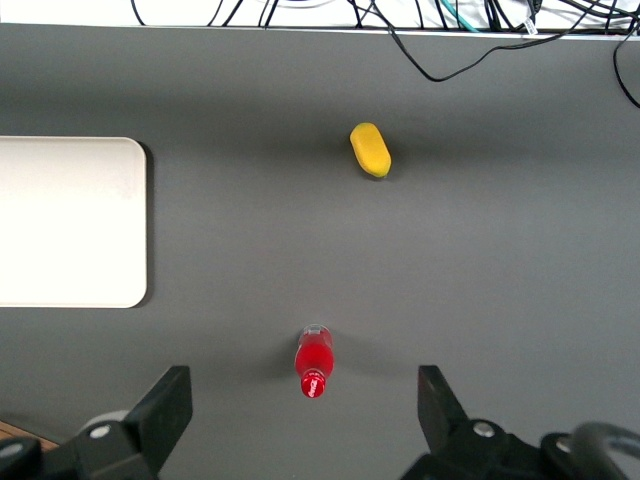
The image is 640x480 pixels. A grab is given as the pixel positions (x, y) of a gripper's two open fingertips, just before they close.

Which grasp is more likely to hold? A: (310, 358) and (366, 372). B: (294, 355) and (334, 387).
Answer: B

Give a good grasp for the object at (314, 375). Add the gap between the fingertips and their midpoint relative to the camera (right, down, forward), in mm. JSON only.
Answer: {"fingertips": [[293, 362], [336, 376]], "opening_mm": 56, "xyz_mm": [-12, 159, 475]}

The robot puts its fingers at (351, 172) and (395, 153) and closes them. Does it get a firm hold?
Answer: Yes

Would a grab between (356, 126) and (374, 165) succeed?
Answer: No

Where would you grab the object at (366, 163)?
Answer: [[350, 161], [386, 144]]

